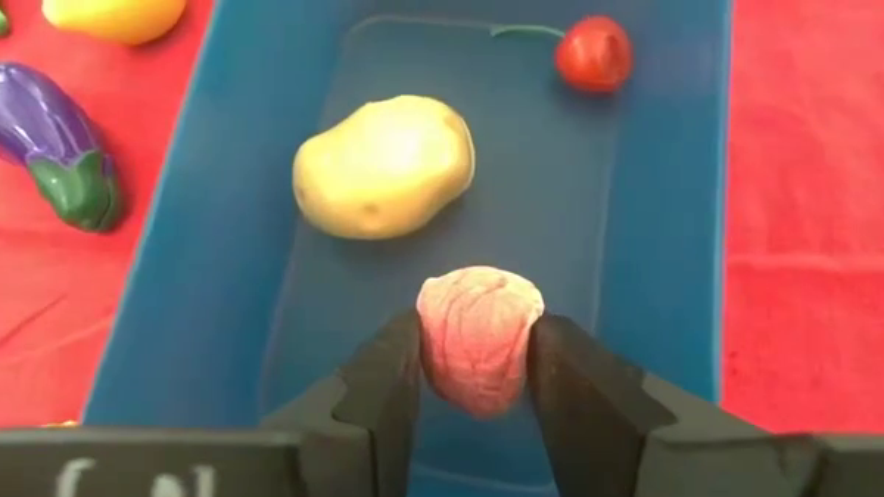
If I drag the small red fruit at (593, 53) straight toward the tan potato, which way does it move in the image, right or left?

left

If the picture were mirrored top-to-bottom, would the tan potato then sit nearer the bottom edge than the small red fruit at (593, 53)?

no

To correct an aim that landed on the small red fruit at (593, 53) when the tan potato was the target, which way in the image should it move, left or right?

left

In a Cartesian frame with y pointing up over the image, would subtracting the y of the tan potato from the y of the small red fruit at (593, 53) give a positive or negative number?

positive

